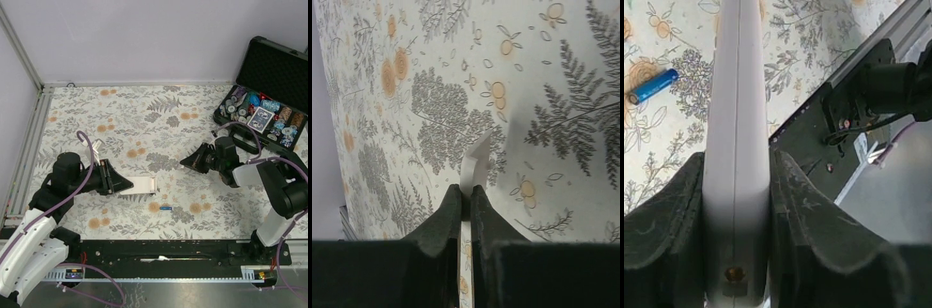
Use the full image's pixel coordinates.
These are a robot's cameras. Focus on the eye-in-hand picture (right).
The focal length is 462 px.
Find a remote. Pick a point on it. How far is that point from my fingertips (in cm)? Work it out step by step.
Where the fingertips would meet: pixel (743, 161), depth ≈ 14.9 cm
Remote: pixel (738, 98), depth ≈ 13.2 cm
Ahead = object depth - fingertip depth = 13.2 - 14.9 = -1.7 cm
Right of the fingertips ≈ -0.1 cm
Down from the fingertips ≈ -2.0 cm
Total distance = sqrt(ahead^2 + right^2 + down^2) = sqrt((-1.7)^2 + (-0.1)^2 + (-2.0)^2) = 2.6 cm
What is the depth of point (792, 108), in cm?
47.8
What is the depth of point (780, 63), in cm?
46.6
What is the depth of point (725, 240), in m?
0.104
